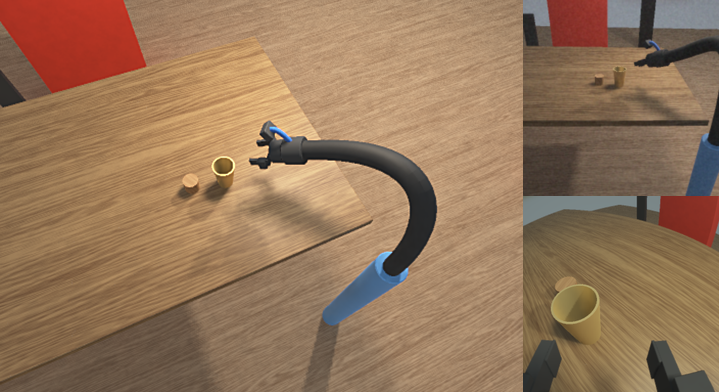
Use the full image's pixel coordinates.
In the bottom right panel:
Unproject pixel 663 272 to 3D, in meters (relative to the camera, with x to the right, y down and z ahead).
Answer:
(0.115, -0.057, 0.346)

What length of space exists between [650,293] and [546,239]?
1.887 ft

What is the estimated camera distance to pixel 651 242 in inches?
18.55

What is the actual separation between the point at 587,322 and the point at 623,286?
0.174m

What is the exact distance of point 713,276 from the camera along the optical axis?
1.124ft

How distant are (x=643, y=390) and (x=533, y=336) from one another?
0.745 feet

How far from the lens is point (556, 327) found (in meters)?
0.236

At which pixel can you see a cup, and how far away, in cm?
(577, 309), 21.0 cm

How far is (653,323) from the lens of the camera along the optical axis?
0.243 metres

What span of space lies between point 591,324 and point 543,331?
0.460 ft

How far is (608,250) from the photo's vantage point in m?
0.431

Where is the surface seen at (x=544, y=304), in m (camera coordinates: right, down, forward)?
(-0.180, 0.023, 0.277)

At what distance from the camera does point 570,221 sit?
2.424 feet

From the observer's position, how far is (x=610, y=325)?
242mm

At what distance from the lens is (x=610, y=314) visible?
25.9 cm
